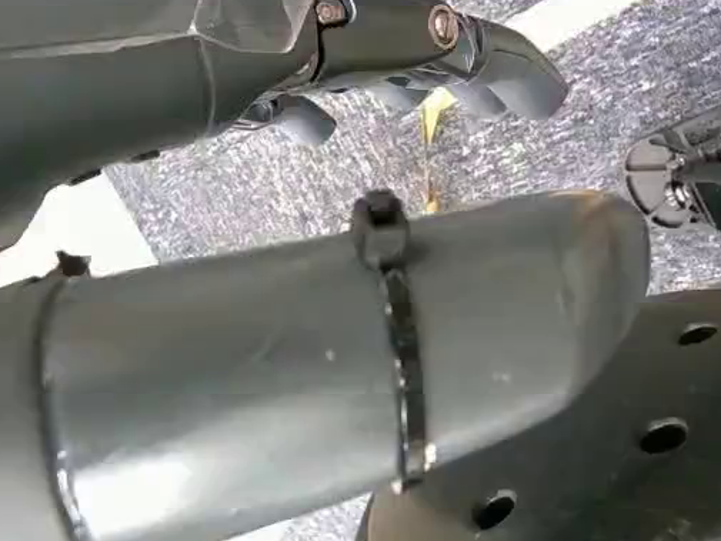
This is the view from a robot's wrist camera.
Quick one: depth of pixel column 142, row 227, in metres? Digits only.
1.093

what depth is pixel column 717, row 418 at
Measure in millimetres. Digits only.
103

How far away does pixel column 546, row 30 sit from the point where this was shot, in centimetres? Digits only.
60.4

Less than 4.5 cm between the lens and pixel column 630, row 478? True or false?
False.

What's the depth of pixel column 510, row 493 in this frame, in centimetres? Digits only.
11.4

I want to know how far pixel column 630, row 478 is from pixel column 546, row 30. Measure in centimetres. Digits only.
59.1

